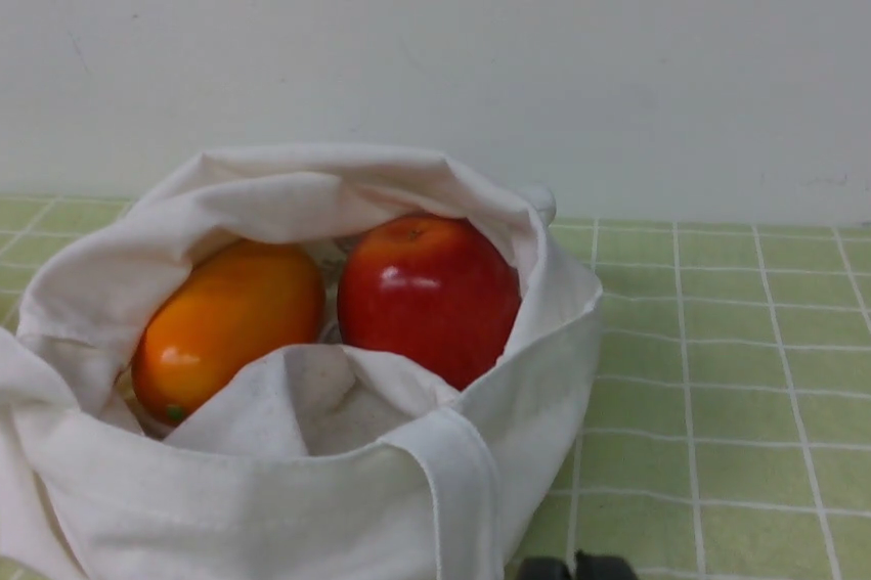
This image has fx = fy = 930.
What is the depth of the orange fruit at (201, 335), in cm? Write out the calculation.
Actual size ~ 8.6 cm
Opposite edges: (132, 377), (316, 266)
Size in pixels = sqrt((316 - 132)**2 + (377 - 266)**2) = 215 px
Depth = focal length * actual size / size in pixels = 930 * 8.6 / 215 = 37.2 cm
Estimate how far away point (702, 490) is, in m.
0.36
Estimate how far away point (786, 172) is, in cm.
52.9
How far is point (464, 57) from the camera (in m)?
0.50
